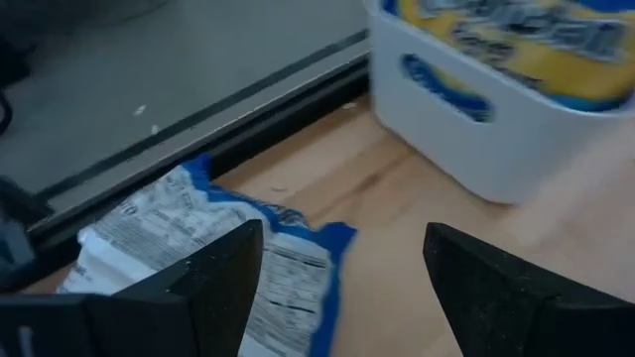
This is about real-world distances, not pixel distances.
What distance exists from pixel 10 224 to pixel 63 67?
2221mm

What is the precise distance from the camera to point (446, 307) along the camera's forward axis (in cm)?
9.1

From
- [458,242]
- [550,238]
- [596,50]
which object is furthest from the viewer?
[550,238]

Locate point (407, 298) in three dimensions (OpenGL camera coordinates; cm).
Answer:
(4.5, -6.0, -16.5)

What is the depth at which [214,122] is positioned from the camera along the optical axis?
0.723 ft

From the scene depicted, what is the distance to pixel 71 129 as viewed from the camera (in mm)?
1538

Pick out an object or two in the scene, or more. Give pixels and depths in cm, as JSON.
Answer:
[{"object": "blue-white packet", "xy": [179, 238], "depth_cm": 14.6}]

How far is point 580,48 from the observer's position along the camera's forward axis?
0.424 ft

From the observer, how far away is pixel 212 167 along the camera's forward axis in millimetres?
210

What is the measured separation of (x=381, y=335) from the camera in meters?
0.156

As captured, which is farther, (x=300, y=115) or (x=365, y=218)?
(x=300, y=115)

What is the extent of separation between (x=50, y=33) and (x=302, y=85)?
263.6 centimetres

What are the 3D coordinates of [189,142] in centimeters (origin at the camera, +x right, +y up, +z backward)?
(-8.6, 2.6, -21.0)

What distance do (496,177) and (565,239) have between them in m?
0.052

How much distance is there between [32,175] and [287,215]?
174.4 cm

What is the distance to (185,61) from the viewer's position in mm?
1801

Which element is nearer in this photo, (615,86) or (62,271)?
(615,86)

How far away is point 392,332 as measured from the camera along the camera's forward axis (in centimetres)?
15.7
